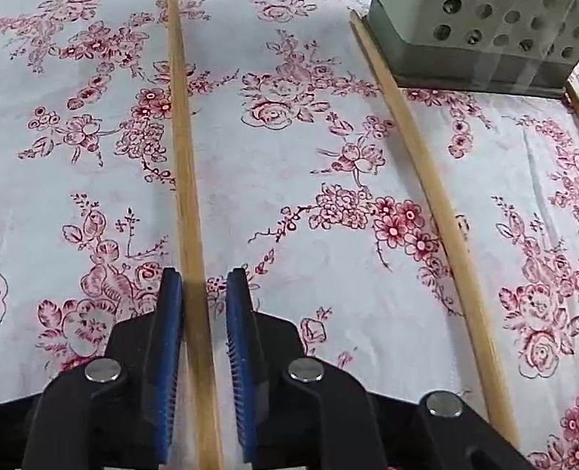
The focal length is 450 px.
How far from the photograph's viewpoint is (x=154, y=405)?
74mm

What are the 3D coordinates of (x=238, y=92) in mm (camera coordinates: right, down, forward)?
(-20, -58, 177)

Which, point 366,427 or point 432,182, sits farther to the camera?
point 432,182

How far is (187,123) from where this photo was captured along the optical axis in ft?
0.53

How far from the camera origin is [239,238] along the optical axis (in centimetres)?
14.1

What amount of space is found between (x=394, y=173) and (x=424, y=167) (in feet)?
0.04

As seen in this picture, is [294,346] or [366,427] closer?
[366,427]

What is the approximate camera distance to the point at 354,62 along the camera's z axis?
20.1cm

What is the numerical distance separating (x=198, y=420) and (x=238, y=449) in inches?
0.52

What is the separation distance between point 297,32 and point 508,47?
0.11 m

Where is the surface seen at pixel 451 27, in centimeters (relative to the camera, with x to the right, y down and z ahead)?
(7.5, -8.7, 17.5)

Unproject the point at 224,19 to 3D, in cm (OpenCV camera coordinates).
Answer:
(-3.0, -10.6, 20.2)

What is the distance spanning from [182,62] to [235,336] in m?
0.13

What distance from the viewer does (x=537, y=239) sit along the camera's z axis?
0.16 meters

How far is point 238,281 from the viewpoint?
0.380ft

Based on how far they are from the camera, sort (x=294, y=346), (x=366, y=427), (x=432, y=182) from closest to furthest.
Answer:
(x=366, y=427) → (x=294, y=346) → (x=432, y=182)

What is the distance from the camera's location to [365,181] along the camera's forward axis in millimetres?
163

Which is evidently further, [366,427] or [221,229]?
[221,229]

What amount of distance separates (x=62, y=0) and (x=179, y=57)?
86 mm

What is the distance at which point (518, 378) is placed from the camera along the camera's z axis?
0.13 metres

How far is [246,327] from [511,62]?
18.9 cm

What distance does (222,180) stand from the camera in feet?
0.50

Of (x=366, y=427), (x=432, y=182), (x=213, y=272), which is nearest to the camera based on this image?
(x=366, y=427)
